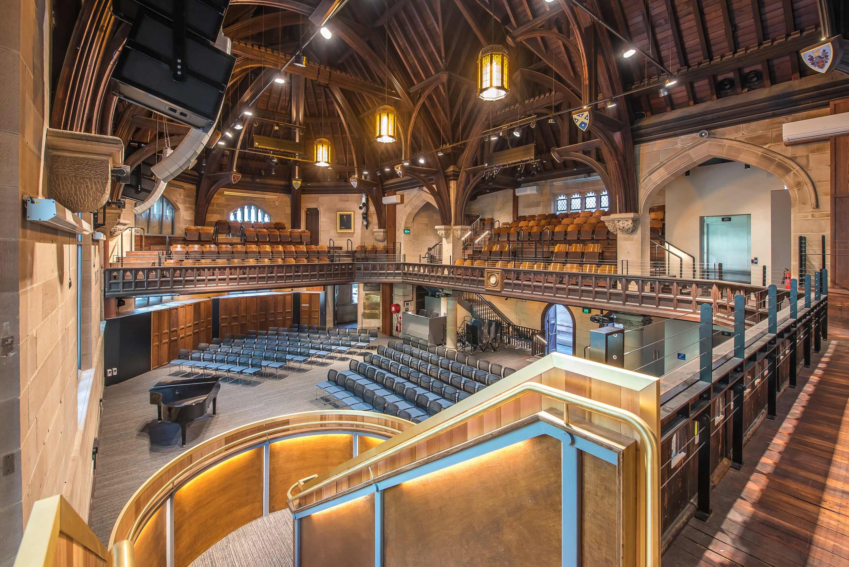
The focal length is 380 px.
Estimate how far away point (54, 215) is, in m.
1.92
